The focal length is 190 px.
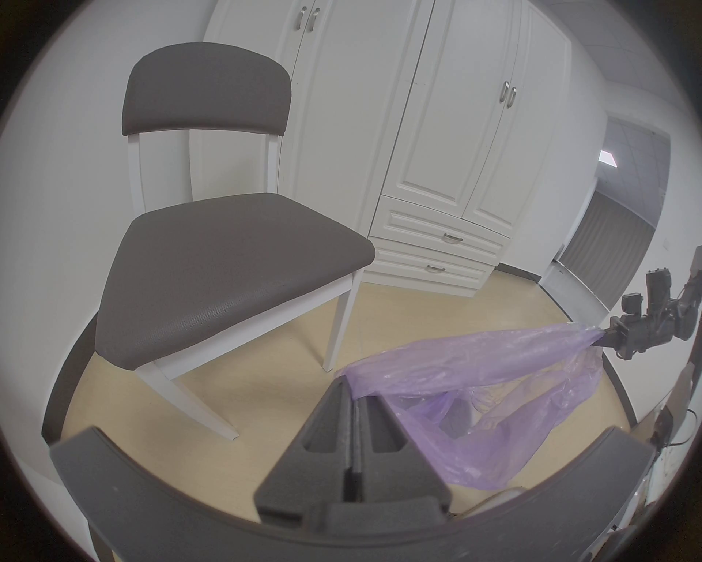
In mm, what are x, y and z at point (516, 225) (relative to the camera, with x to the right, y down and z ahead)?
(885, -303, 789)

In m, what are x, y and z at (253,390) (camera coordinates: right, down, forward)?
(-0.276, 0.309, 0.457)

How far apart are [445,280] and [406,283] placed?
0.225 m

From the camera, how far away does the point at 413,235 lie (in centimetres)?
81.5

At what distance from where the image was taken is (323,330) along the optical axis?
2.272 feet

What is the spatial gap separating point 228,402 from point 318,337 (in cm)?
36.1

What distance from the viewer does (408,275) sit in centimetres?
96.8

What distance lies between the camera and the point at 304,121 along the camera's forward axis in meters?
0.523

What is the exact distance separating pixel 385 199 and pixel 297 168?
0.361 metres

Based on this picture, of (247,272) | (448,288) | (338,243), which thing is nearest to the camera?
(247,272)

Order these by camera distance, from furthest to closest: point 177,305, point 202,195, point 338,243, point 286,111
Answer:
point 202,195
point 286,111
point 338,243
point 177,305

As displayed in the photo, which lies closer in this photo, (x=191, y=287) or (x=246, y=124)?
(x=191, y=287)

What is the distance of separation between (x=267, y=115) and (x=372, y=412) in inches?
22.21

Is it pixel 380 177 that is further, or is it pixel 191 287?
pixel 380 177

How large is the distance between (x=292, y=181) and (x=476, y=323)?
3.710 ft

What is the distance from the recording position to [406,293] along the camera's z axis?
3.250 ft

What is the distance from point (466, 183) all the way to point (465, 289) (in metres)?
0.645

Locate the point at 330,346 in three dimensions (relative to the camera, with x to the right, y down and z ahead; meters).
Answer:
(-0.053, 0.172, 0.490)

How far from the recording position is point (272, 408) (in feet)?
1.421

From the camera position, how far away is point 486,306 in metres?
1.074

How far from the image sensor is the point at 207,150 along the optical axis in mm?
530

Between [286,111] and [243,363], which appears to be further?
[243,363]

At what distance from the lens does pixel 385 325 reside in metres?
0.779
